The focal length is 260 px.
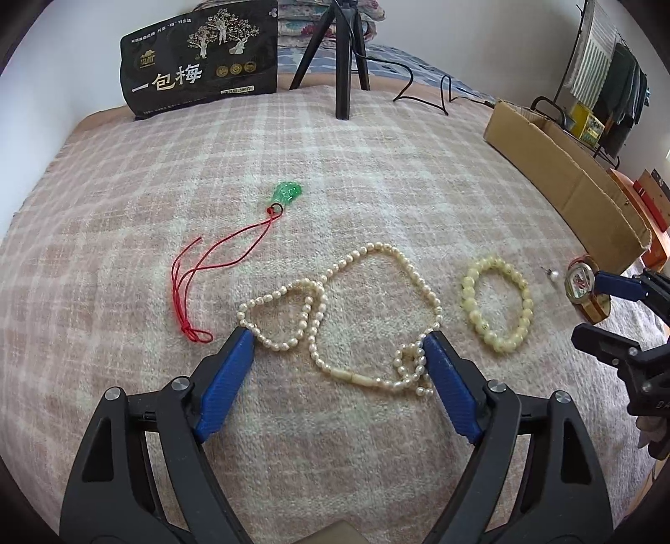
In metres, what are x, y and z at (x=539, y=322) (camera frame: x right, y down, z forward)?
(0.132, 0.038, 0.126)

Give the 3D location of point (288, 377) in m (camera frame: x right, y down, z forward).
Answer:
(-0.020, 0.049, 0.101)

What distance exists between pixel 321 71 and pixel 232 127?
0.377 meters

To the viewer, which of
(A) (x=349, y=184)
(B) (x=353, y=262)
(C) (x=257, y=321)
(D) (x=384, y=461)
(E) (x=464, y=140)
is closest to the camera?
(D) (x=384, y=461)

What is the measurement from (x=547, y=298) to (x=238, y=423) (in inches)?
7.94

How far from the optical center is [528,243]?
16.5 cm

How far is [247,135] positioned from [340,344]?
0.677ft

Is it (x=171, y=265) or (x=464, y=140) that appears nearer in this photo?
(x=171, y=265)

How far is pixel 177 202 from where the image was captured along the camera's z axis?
155 millimetres

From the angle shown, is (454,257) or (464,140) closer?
(454,257)

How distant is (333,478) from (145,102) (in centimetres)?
44.5

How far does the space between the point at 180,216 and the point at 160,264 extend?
4.0cm

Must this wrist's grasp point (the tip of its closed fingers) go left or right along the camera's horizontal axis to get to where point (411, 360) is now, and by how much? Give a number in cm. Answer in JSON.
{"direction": "right", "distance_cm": 3.5}

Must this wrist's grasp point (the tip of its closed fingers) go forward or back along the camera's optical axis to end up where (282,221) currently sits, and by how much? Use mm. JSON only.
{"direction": "forward", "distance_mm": 22}

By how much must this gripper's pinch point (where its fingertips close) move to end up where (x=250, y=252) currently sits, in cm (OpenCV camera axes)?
(-4.6, -4.1, 0.6)

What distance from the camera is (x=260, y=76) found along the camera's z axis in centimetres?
27.2

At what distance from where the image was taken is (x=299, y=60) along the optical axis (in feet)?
1.722

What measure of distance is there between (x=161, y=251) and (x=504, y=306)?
0.210 meters

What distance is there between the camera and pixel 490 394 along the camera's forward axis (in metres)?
0.064

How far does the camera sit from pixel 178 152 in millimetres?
194

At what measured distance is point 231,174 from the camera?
177mm

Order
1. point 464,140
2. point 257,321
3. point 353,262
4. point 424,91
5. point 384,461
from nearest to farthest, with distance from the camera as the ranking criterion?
point 384,461
point 257,321
point 353,262
point 464,140
point 424,91

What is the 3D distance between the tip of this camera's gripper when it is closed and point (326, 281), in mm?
26

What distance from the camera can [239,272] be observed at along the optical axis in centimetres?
12.9

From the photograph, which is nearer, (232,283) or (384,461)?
(384,461)

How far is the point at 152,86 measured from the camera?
0.224 metres

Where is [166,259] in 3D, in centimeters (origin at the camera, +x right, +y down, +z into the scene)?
(-9.8, -0.3, 12.8)
